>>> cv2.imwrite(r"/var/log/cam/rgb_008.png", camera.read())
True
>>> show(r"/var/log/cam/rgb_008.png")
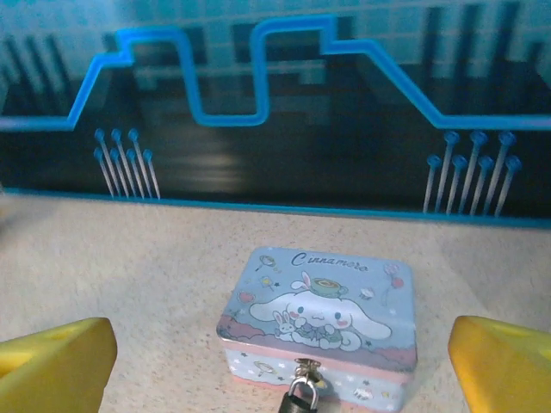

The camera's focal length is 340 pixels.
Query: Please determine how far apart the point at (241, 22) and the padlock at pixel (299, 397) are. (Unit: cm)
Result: About 47.3 cm.
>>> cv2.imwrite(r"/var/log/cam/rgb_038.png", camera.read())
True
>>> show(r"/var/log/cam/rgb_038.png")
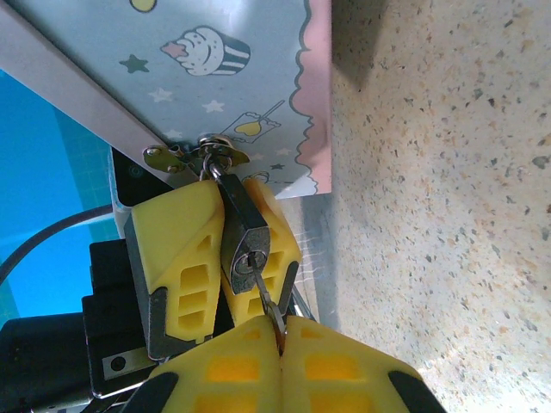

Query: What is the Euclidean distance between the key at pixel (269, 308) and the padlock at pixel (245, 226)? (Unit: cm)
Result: About 2.5 cm.
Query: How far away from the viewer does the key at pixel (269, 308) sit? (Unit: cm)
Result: About 9.4 cm.
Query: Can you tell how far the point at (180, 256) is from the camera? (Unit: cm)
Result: About 10.6 cm.
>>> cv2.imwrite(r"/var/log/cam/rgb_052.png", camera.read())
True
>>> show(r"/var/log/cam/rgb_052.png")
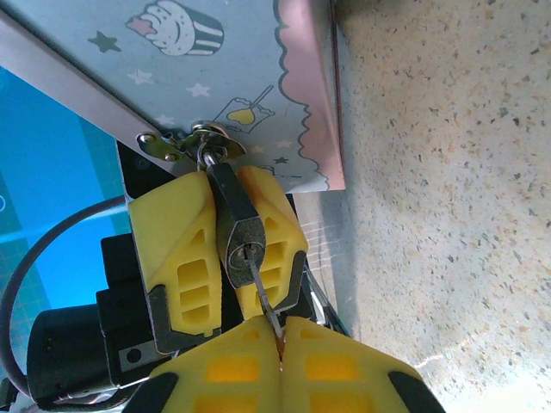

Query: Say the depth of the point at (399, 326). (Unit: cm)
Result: About 24.3 cm.
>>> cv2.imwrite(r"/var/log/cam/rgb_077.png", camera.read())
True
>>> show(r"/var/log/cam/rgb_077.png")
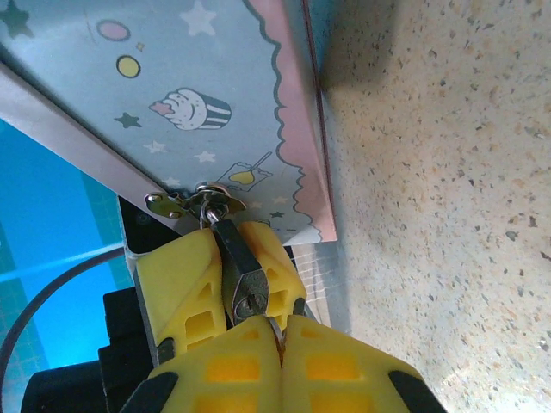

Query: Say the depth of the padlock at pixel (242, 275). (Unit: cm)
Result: About 10.4 cm.
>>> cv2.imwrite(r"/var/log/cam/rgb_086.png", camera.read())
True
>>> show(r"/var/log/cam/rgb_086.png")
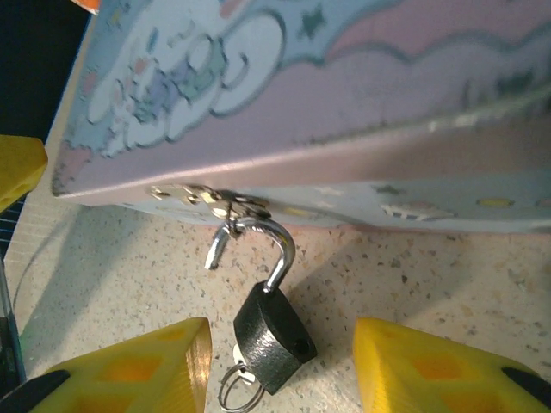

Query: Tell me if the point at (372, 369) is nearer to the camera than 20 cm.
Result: Yep.
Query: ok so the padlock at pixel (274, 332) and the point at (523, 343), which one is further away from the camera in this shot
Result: The padlock at pixel (274, 332).
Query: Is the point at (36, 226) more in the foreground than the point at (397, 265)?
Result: Nope.
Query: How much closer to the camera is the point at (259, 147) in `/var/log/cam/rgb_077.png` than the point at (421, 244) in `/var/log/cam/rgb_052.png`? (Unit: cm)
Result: 7.0 cm.
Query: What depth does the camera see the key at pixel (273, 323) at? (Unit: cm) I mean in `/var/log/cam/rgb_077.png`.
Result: About 8.5 cm.
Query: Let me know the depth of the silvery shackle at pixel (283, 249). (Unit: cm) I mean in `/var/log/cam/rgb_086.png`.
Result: About 10.7 cm.
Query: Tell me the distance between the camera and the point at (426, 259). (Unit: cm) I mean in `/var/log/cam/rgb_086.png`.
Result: About 10.3 cm.
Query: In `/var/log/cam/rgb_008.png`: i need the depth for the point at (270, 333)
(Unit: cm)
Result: About 29.9 cm.
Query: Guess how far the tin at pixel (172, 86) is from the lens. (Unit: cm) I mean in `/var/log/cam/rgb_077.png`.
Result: About 8.1 cm.
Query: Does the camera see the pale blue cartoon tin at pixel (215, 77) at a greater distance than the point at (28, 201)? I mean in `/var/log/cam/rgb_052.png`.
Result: Nope.
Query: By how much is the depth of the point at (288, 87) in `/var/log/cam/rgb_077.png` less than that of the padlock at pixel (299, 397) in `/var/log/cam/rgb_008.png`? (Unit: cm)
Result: 21.4 cm.
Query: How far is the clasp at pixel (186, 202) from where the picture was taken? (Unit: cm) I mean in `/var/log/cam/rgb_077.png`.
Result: About 12.9 cm.
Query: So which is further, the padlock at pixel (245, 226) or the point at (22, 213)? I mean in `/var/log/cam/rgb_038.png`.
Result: The point at (22, 213).
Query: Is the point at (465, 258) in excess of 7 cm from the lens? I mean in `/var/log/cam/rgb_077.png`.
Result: Yep.
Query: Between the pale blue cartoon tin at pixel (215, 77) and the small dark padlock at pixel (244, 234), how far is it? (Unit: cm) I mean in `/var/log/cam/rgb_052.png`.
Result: About 4.4 cm.
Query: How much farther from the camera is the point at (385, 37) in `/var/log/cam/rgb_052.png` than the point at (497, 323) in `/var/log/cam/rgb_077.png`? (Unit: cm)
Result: 4.0 cm.
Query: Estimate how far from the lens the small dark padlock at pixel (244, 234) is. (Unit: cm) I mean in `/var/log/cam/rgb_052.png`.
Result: About 10.0 cm.
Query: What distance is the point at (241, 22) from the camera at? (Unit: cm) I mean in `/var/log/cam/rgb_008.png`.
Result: About 47.3 cm.
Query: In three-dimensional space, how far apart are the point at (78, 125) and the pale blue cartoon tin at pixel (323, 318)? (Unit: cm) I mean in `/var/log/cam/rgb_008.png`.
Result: About 58.8 cm.
